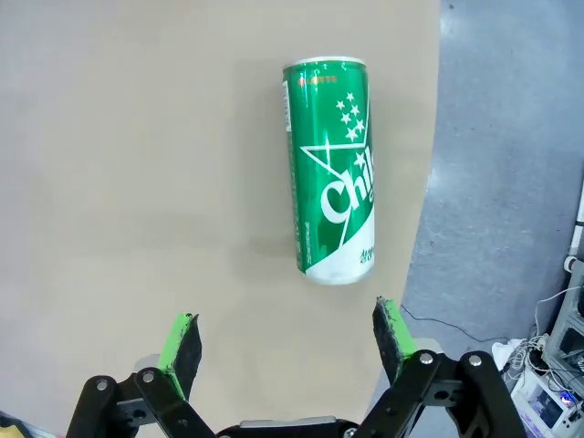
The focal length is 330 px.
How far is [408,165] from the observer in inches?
9.52

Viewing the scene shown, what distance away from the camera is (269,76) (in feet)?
0.71

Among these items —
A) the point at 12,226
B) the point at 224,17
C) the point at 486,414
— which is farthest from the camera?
the point at 12,226

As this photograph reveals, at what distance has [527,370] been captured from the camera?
58.86 inches

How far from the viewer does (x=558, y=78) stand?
1059 mm

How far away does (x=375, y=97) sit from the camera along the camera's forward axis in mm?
226

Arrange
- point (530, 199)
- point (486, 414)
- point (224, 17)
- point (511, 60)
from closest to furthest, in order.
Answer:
1. point (486, 414)
2. point (224, 17)
3. point (511, 60)
4. point (530, 199)

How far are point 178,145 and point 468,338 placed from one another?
1.56 m

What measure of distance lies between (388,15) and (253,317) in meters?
0.26

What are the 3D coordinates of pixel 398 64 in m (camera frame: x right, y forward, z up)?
(0.079, 0.220, 0.121)

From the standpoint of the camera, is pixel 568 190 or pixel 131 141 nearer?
pixel 131 141

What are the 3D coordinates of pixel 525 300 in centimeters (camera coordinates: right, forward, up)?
(115.2, 133.0, -37.4)

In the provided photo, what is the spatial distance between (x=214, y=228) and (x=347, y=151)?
0.12m

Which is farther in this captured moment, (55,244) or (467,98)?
(467,98)

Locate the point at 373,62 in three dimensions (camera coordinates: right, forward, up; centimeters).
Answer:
(6.0, 21.9, 11.9)

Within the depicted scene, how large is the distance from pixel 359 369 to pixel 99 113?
1.033 ft

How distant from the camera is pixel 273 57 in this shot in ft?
0.70

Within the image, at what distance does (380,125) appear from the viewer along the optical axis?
232 mm

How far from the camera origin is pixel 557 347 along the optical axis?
4.256 feet

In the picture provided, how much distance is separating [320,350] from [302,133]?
0.19m

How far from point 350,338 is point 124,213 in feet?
0.71

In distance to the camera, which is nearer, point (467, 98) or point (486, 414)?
point (486, 414)

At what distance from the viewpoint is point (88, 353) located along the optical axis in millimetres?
268
